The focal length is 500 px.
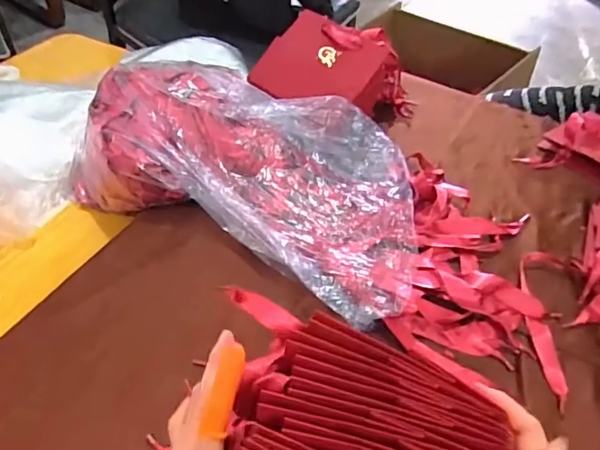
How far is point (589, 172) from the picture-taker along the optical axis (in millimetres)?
719

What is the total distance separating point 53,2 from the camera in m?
2.179

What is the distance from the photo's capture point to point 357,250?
1.789ft

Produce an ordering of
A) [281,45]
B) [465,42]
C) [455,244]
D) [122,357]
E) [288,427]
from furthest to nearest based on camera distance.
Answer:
[465,42], [281,45], [455,244], [122,357], [288,427]

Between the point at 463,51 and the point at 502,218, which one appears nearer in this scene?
the point at 502,218

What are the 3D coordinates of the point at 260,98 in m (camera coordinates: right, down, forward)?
(-0.052, -0.165, 0.653)

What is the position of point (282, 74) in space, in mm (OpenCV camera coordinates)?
(-26, -212, 707)

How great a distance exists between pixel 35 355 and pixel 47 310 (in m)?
0.052

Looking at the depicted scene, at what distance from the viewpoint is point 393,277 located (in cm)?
52.6

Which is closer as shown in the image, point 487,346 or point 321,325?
point 321,325

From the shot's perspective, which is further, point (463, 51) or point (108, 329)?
point (463, 51)

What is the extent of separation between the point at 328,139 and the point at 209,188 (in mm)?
165

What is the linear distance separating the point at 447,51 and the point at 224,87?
32.73 inches

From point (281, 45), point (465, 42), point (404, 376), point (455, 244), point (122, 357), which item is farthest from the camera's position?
point (465, 42)

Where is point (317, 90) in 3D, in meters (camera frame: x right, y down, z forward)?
(0.024, -0.189, 0.712)

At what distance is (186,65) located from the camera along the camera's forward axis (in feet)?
2.324

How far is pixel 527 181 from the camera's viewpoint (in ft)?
2.327

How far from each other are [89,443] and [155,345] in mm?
108

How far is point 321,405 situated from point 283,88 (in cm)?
49.7

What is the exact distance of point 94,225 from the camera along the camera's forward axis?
0.668 metres

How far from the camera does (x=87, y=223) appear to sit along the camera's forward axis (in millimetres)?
666

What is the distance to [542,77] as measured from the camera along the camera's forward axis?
7.288ft

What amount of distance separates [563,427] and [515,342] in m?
0.082
